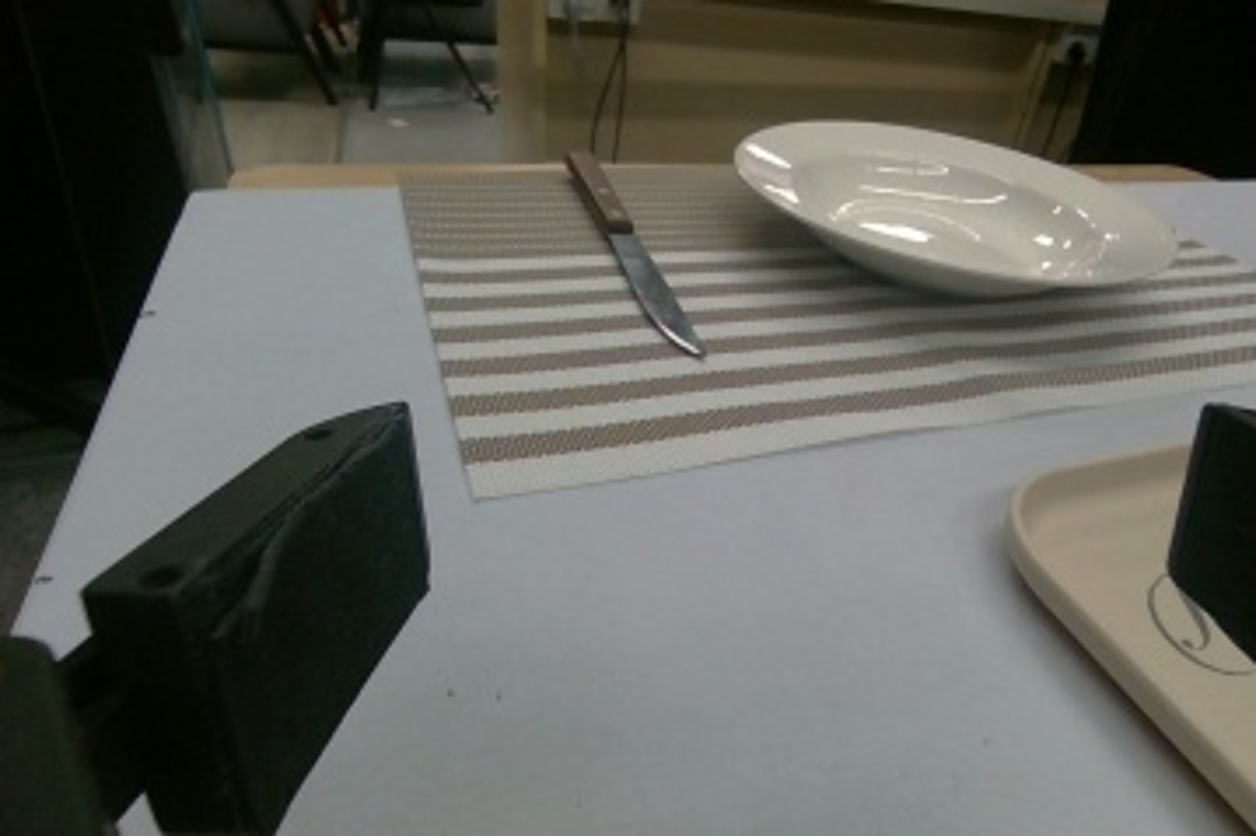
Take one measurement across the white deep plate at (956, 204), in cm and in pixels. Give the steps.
Physical size: about 20.1 cm
Edges: (735, 170), (1174, 258)
Apparent size = sqrt((1174 - 735)^2 + (258 - 170)^2) = 448 px
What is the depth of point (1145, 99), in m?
1.438
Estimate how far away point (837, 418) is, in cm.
25.5
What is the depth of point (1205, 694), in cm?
17.7
